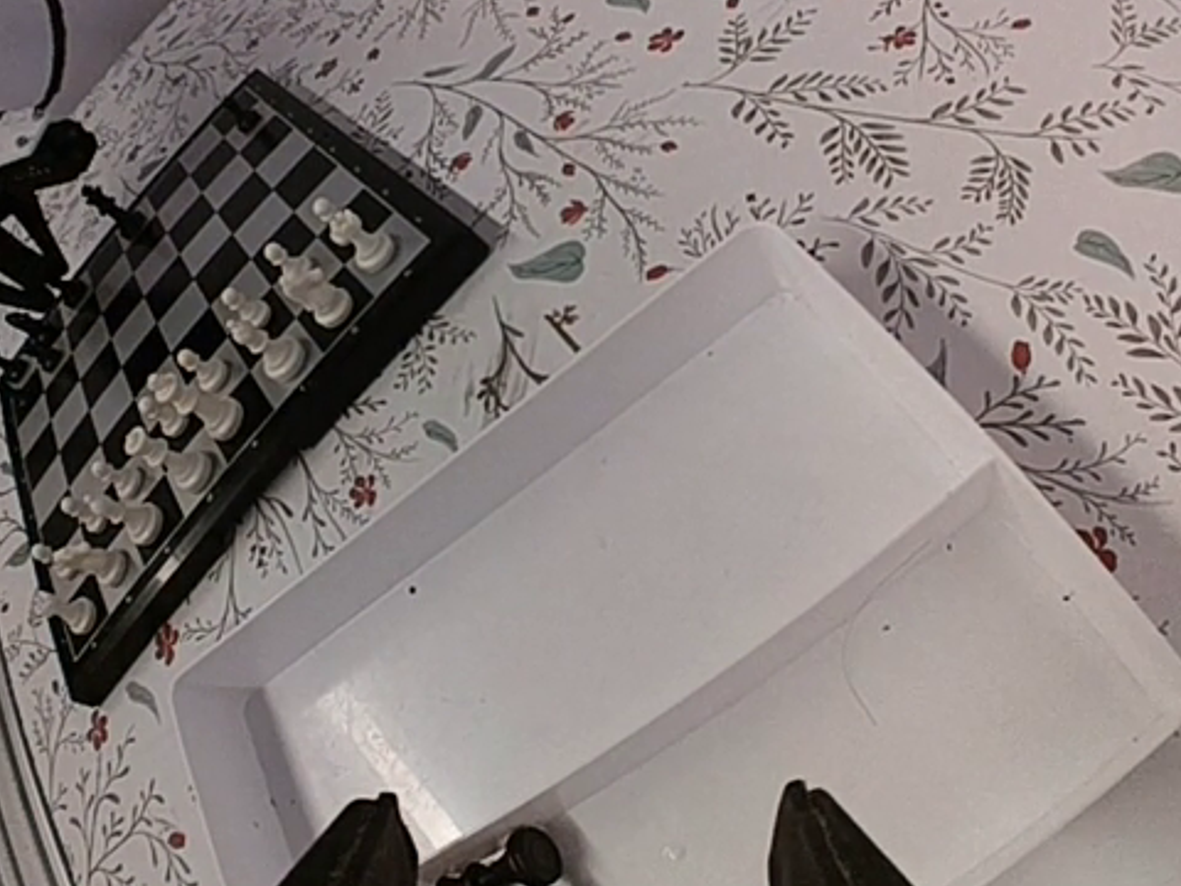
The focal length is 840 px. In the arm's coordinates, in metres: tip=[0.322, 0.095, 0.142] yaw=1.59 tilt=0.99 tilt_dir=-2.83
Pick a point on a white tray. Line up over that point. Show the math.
White tray: pixel (736, 564)
Going straight down, the gripper lands at: (788, 812)
Gap right in the picture: about -0.009 m
Gap up in the picture: about 0.073 m
Picture right, in the arm's axes = (cos(yaw), sin(yaw)) = (cos(1.59), sin(1.59)) = (-0.019, 1.000)
Picture up, in the arm's axes = (-sin(yaw), cos(yaw)) = (-1.000, -0.019)
Move = gap right * picture right + gap up * picture up = -0.009 * (-0.019, 1.000) + 0.073 * (-1.000, -0.019) = (-0.073, -0.010) m
Target = tip + move = (0.322, 0.095) + (-0.073, -0.010) = (0.249, 0.085) m
Length of the move = sqrt((-0.073)^2 + (-0.010)^2) = 0.074 m
Lined up before moving (within 0.02 m)? 0.074 >= 0.02, so no
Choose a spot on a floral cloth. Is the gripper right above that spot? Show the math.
Floral cloth: pixel (1022, 72)
Going straight down, the gripper lands at: (788, 812)
Gap right in the picture: about 0.128 m
Gap up in the picture: about 0.236 m
Picture right, in the arm's axes = (cos(yaw), sin(yaw)) = (cos(1.59), sin(1.59)) = (-0.019, 1.000)
Picture up, in the arm's axes = (-sin(yaw), cos(yaw)) = (-1.000, -0.019)
Move = gap right * picture right + gap up * picture up = 0.128 * (-0.019, 1.000) + 0.236 * (-1.000, -0.019) = (-0.238, 0.124) m
Target = tip + move = (0.322, 0.095) + (-0.238, 0.124) = (0.084, 0.219) m
Length of the move = sqrt((-0.238)^2 + 0.124^2) = 0.268 m
Lined up (within 0.02 m)? 0.268 >= 0.02, so no
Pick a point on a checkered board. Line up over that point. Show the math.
Checkered board: pixel (239, 188)
Going straight down, the gripper lands at: (788, 812)
Gap right in the picture: about -0.252 m
Gap up in the picture: about 0.313 m
Picture right, in the arm's axes = (cos(yaw), sin(yaw)) = (cos(1.59), sin(1.59)) = (-0.019, 1.000)
Picture up, in the arm's axes = (-sin(yaw), cos(yaw)) = (-1.000, -0.019)
Move = gap right * picture right + gap up * picture up = -0.252 * (-0.019, 1.000) + 0.313 * (-1.000, -0.019) = (-0.308, -0.258) m
Target = tip + move = (0.322, 0.095) + (-0.308, -0.258) = (0.014, -0.163) m
Length of the move = sqrt((-0.308)^2 + (-0.258)^2) = 0.402 m
Lined up before moving (within 0.02 m)? 0.402 >= 0.02, so no
